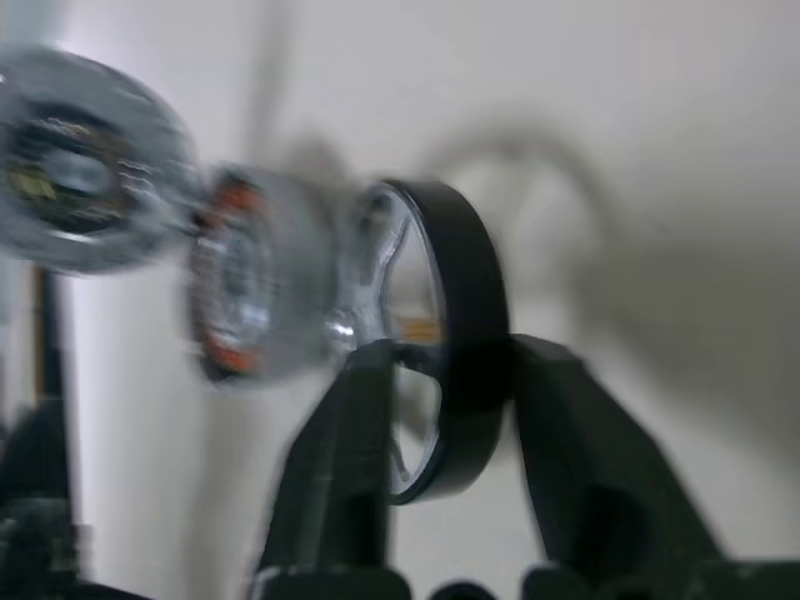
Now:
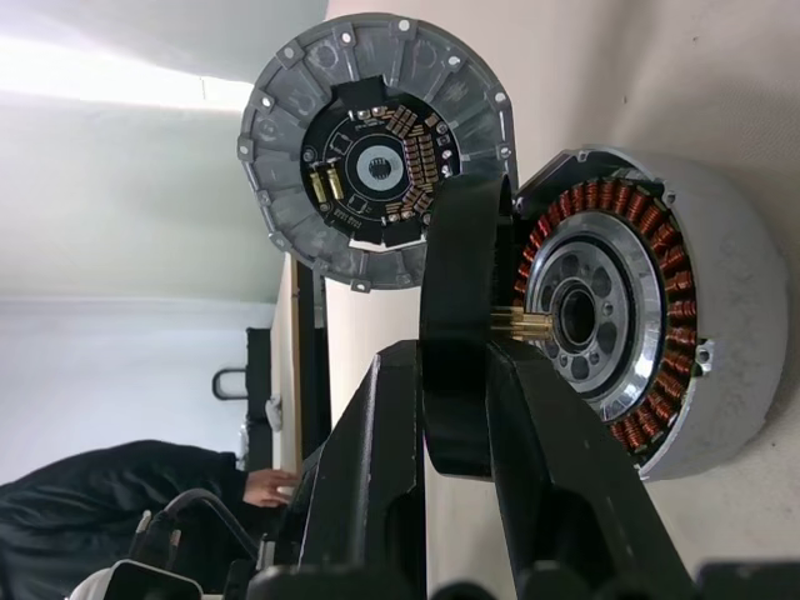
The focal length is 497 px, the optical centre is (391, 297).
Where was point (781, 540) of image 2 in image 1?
hidden
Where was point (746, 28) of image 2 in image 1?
[323, 105]
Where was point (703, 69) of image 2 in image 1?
[307, 126]
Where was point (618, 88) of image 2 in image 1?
[269, 128]
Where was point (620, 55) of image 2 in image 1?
[270, 105]
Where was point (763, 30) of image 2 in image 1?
[329, 109]
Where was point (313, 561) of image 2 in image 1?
on the gripper
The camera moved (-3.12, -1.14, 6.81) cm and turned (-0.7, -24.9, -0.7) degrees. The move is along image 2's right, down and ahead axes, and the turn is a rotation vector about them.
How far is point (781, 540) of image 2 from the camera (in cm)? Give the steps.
Match in image 1: hidden, so can't triangulate
Depth by eye ≈ 11.7 cm
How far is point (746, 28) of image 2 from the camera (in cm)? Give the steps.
Match in image 1: (323, 105)
Lens distortion: small
Without the rotation = (323, 105) rotated by (0.7, 24.9, 0.7) degrees = (547, 91)
Parallax in x = 547 - 746 = -199 px
Pixels from centre = 547 - 391 = 156 px
Depth = (focal length × move right - pixels from centre × move ahead) / parallax = (497 × (-3.12) - 156 × 6.81) / (-199) = (-1550.64 - 1062.36) / (-199) = -2613 / (-199) = 13.1 cm
